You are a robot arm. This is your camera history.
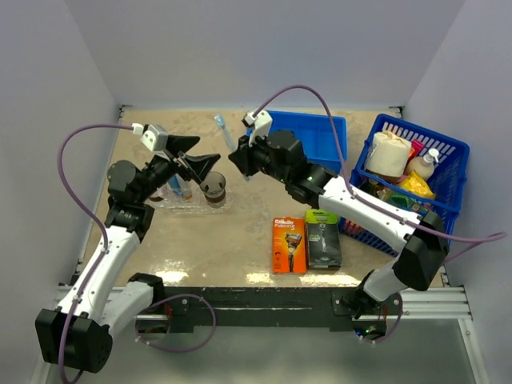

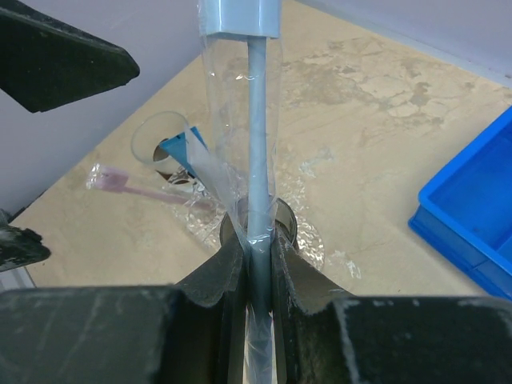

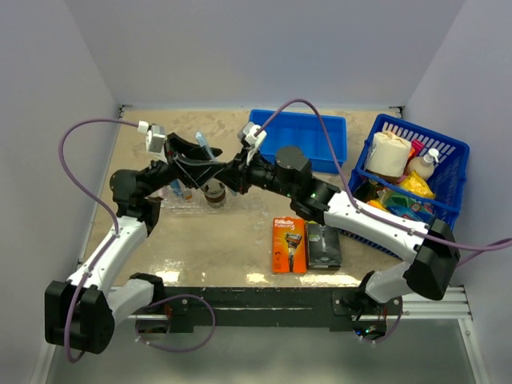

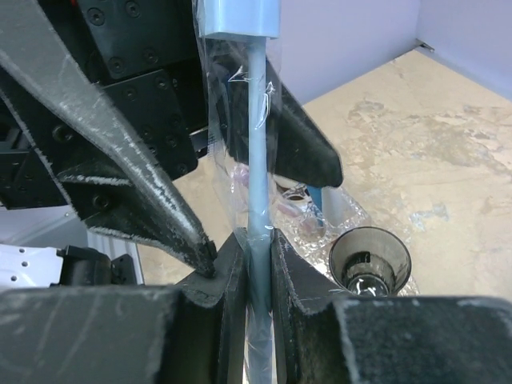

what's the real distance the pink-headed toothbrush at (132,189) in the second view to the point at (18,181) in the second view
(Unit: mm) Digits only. 383
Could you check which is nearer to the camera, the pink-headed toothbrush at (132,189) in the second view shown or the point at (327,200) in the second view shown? pink-headed toothbrush at (132,189) in the second view shown
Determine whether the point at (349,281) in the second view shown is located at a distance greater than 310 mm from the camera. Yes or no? Yes.
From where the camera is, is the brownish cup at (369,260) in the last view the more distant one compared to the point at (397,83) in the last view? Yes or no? No.
